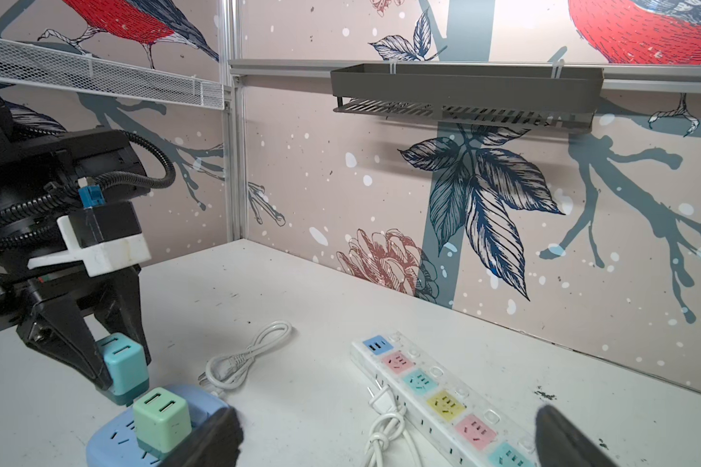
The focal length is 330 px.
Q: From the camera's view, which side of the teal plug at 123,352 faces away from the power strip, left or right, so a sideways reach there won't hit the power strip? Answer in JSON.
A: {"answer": "left"}
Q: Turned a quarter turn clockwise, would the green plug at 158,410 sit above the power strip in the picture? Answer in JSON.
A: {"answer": "yes"}
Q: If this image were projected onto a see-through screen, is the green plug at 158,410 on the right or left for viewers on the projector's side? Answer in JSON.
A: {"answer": "left"}
